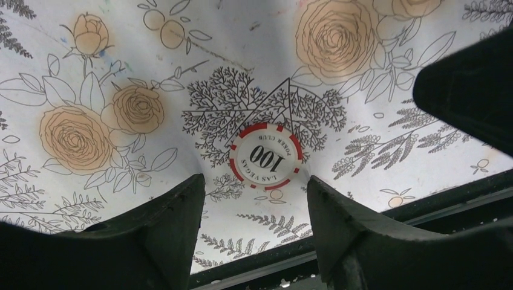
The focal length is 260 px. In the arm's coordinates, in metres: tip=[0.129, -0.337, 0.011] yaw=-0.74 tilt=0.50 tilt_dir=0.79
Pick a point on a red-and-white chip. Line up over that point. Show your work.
Red-and-white chip: pixel (266, 152)
Spot straight below the gripper: (253, 178)
Gap right in the picture ≈ 0.007 m
Gap up in the picture ≈ 0.016 m
Picture right, in the arm's axes = (cos(yaw), sin(yaw)) = (cos(-0.74), sin(-0.74)) = (0.738, -0.674)
Picture up, in the arm's axes = (-sin(yaw), cos(yaw)) = (0.674, 0.738)
Move = gap right × picture right + gap up × picture up = 0.007 × (0.738, -0.674) + 0.016 × (0.674, 0.738) = (0.016, 0.007) m
New position = tip + move = (0.129, -0.337) + (0.016, 0.007) = (0.145, -0.330) m
Length of the move = √(0.016² + 0.007²) = 0.017 m
Already lined up (within 0.02 m)? 0.017 < 0.02, so yes
